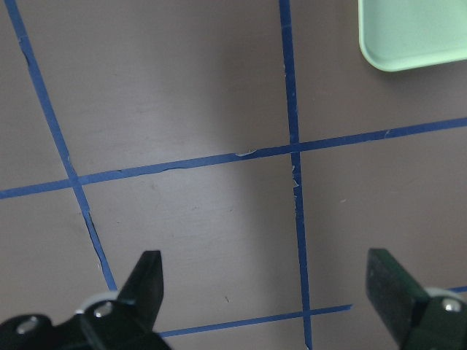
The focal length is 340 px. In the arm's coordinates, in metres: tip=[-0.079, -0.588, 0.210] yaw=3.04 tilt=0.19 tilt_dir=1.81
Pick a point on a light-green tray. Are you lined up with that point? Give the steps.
Light-green tray: at (409, 36)
Where the gripper would land: (240, 133)
Offset right in the picture ~ 0.165 m
Offset up in the picture ~ 0.091 m
Picture right, in the arm's axes = (cos(yaw), sin(yaw)) = (cos(3.04), sin(3.04)) = (-0.995, 0.101)
Picture up, in the arm's axes = (-sin(yaw), cos(yaw)) = (-0.101, -0.995)
Move = offset right * picture right + offset up * picture up = 0.165 * (-0.995, 0.101) + 0.091 * (-0.101, -0.995) = (-0.173, -0.074) m
Goal = tip + move = (-0.079, -0.588) + (-0.173, -0.074) = (-0.252, -0.662) m
Length of the move = sqrt((-0.173)**2 + (-0.074)**2) = 0.188 m
Lined up (within 0.02 m)? 0.188 >= 0.02, so no
